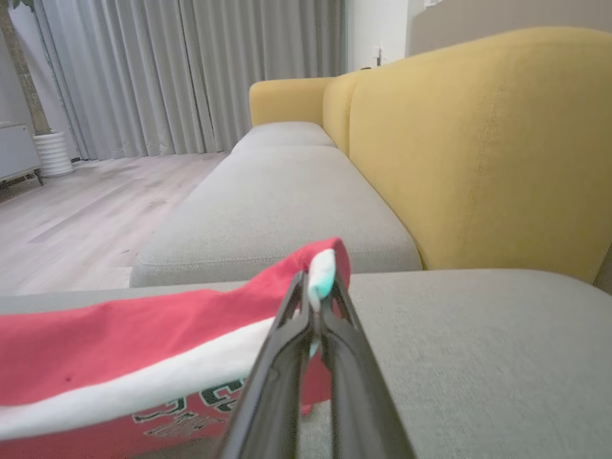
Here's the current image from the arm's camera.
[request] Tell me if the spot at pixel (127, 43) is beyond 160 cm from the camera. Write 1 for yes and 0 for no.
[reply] 1
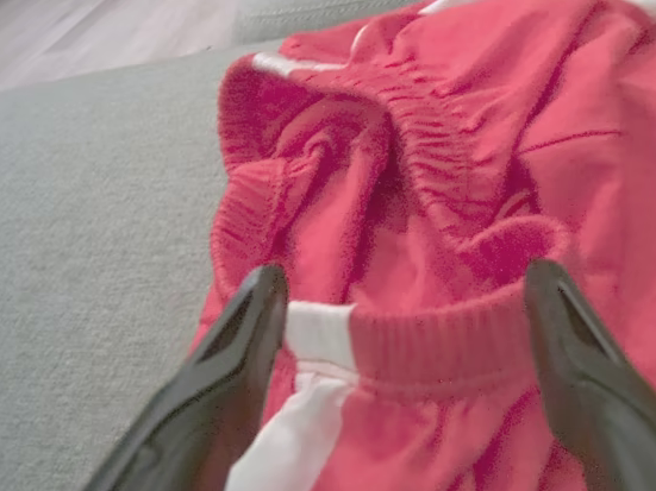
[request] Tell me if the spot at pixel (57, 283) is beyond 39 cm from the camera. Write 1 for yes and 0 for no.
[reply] 0
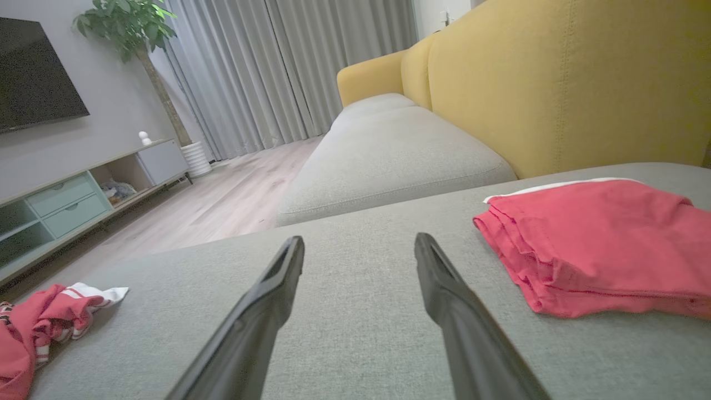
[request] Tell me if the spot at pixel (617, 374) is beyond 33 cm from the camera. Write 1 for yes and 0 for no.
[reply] 0
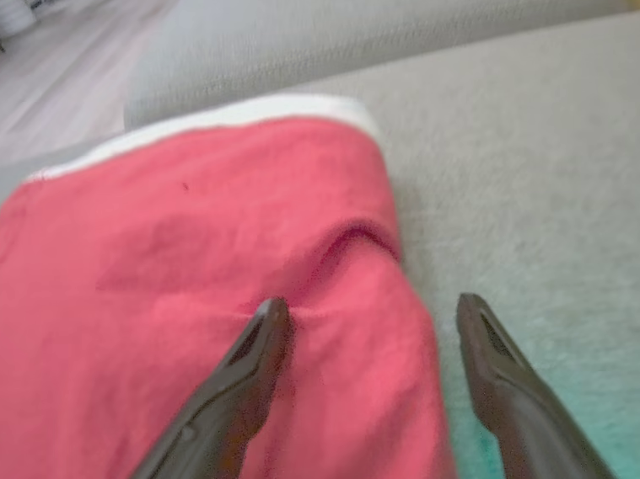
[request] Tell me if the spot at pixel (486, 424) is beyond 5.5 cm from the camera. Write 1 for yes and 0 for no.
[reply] 1
